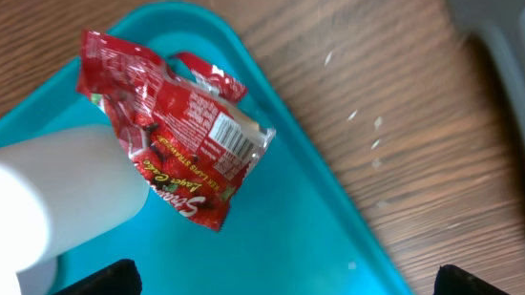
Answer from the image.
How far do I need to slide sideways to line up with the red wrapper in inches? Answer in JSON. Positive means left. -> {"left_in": 2.2}
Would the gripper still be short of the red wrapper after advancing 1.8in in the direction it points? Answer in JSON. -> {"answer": true}
